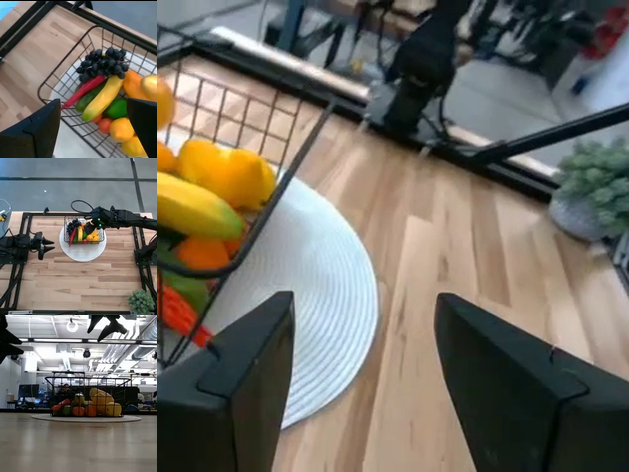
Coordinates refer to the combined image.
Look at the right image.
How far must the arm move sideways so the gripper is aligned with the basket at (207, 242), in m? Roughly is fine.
Left: 0.11 m.

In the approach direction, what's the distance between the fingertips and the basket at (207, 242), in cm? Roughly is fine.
About 21 cm.

